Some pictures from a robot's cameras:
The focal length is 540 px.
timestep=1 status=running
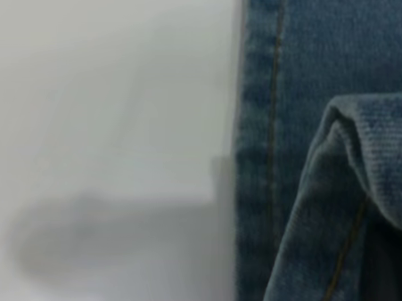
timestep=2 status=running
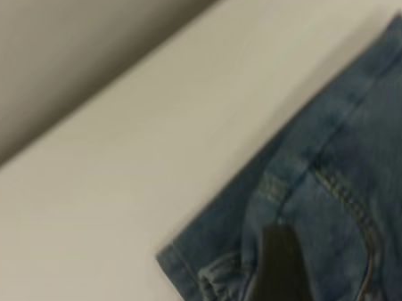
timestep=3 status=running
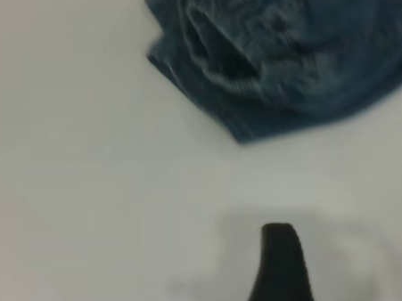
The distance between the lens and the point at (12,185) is 53cm.
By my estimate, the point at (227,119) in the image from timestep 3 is 52cm from the camera.
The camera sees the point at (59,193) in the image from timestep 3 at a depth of 52cm.
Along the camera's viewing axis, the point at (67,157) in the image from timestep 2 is 41cm out.
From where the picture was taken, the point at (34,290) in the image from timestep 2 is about 40cm away.
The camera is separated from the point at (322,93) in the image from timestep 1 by 18cm.
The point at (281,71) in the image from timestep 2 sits 39cm from the camera.
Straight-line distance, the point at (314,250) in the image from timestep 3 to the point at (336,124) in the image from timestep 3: 12cm.
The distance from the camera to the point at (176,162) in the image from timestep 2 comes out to 39cm.
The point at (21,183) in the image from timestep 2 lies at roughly 42cm from the camera.
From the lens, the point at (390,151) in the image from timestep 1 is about 11cm away.
